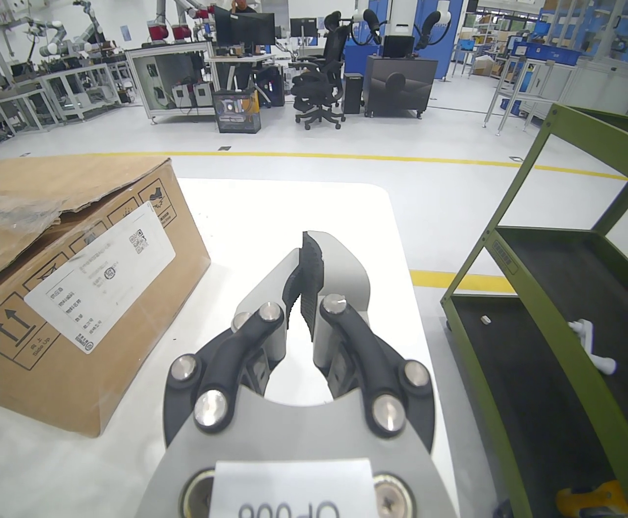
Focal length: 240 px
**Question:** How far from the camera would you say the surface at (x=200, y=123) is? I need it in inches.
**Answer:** ~117.3 in.

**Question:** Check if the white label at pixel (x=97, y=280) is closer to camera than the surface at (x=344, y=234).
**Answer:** Yes.

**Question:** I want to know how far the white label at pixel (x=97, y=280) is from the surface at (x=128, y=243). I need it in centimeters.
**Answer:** ~4.2 cm.

